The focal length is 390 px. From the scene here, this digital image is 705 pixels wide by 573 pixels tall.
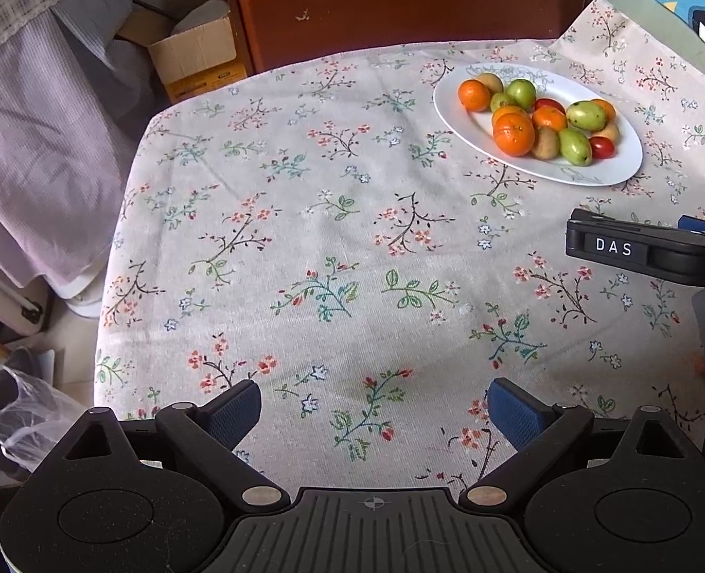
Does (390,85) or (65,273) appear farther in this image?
(65,273)

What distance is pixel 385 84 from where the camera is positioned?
361mm

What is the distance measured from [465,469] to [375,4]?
43.8cm

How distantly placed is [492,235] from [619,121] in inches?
8.90

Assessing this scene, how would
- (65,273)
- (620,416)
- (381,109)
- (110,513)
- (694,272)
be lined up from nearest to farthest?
(110,513) → (694,272) → (620,416) → (381,109) → (65,273)

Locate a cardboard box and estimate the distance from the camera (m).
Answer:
(195, 59), 0.448 m

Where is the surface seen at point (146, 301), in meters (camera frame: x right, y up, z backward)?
(-0.142, -0.010, -0.238)

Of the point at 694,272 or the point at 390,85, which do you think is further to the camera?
the point at 390,85

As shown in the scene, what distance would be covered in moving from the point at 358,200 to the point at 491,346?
0.140m

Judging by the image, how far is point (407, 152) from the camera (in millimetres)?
294

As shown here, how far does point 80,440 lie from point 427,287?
7.61 inches

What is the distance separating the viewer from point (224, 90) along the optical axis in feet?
1.242

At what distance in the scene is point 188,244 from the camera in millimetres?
265

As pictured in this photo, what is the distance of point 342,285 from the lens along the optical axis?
0.757 feet

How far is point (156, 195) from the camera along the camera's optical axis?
30.1 centimetres

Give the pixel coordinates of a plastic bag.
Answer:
(20, 415)

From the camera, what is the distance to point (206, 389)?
0.660ft

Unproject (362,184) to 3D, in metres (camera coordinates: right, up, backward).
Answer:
(0.007, 0.077, -0.282)

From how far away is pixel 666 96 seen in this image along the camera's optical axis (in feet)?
0.942
